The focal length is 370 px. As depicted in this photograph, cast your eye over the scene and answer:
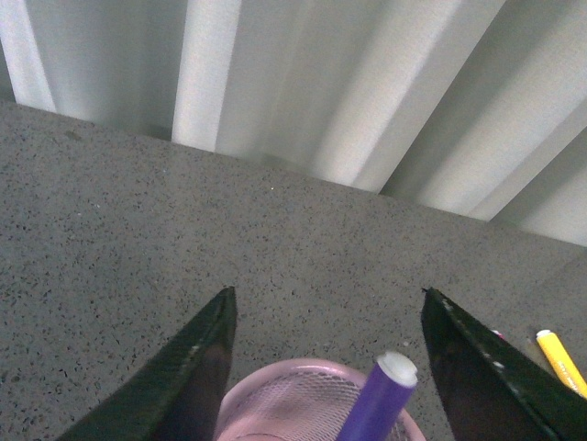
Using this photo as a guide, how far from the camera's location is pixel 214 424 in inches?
3.34

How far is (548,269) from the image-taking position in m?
0.439

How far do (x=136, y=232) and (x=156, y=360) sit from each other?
0.730 ft

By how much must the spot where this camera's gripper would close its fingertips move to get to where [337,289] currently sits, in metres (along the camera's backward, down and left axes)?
(-0.198, 0.031, -0.028)

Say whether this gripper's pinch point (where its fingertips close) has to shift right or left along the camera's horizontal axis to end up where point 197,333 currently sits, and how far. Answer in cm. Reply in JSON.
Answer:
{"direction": "left", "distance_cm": 2.9}

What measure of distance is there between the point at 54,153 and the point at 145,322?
17.6cm

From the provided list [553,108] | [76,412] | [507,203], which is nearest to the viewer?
[76,412]

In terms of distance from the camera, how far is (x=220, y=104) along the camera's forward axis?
0.328 meters

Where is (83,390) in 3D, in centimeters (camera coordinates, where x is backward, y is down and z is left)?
(-19.0, 8.7, 11.0)

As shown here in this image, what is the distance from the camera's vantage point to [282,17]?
0.291 metres

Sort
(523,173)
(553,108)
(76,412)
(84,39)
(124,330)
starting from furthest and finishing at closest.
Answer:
1. (523,173)
2. (553,108)
3. (84,39)
4. (124,330)
5. (76,412)

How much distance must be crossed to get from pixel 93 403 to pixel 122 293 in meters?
0.068

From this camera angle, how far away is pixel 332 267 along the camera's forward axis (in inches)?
12.41

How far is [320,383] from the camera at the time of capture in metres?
0.141

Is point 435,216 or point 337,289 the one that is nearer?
point 337,289

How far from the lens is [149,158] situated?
33.6 cm

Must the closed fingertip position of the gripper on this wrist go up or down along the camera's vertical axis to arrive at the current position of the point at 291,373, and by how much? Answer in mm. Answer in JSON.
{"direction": "down", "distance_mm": 34}

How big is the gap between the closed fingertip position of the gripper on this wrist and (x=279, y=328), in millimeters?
163

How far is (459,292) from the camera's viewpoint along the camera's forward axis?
0.350m

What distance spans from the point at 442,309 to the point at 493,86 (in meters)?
0.349

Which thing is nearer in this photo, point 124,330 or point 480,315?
point 124,330

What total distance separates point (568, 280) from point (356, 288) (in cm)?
30.8

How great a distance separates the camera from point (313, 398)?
0.146m

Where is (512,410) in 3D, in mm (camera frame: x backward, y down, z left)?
(-65, 33, -39)

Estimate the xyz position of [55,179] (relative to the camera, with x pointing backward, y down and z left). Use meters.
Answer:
(-0.282, -0.036, 0.185)

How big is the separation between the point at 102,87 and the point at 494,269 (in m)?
0.436
